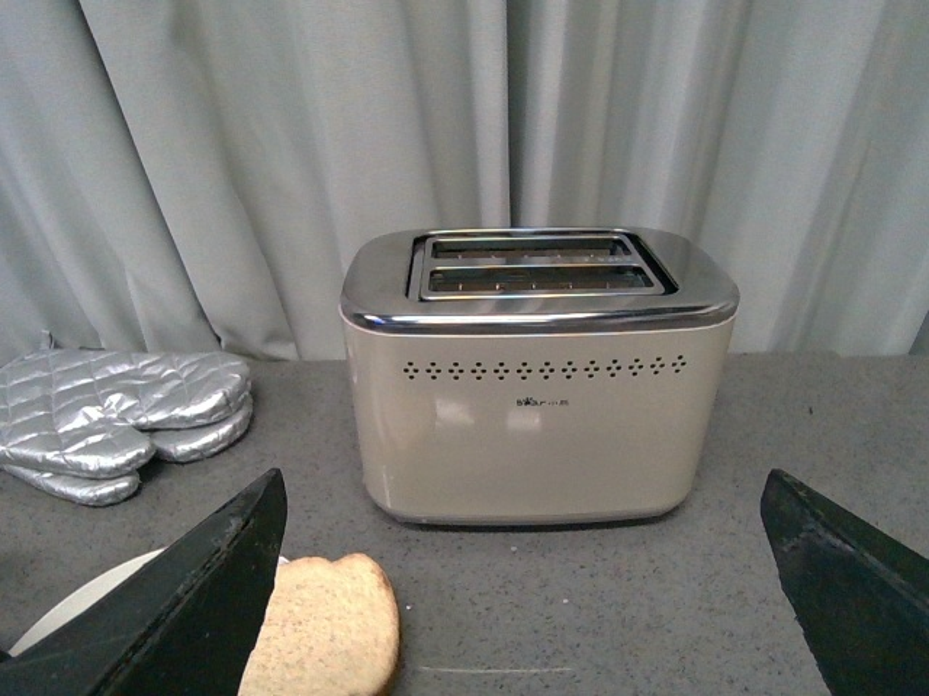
Which way, left or right, should the bread near (330, 631) be dragged across the image to reach the toaster near (533, 369)?
Answer:
Right.
Considering only the image's vertical axis, to reach the bread near (330, 631), which way does the toaster near (533, 369) need to move?
Answer:
Down.
